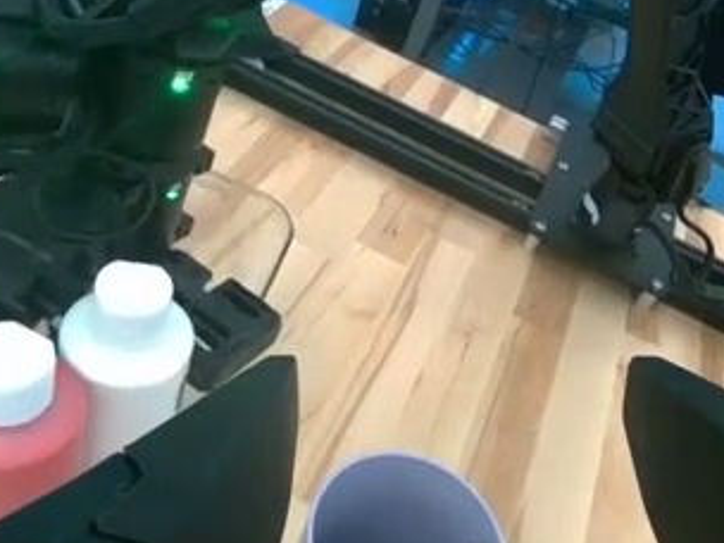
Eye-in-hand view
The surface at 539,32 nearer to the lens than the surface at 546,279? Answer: no
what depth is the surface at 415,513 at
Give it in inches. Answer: Roughly 12.5 inches.
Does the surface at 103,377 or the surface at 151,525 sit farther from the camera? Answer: The surface at 103,377, I'd say.
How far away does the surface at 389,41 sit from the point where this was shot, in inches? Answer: About 96.0 inches.
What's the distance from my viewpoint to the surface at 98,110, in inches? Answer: Its depth is about 13.1 inches.
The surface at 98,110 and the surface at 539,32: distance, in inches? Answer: About 91.0 inches.
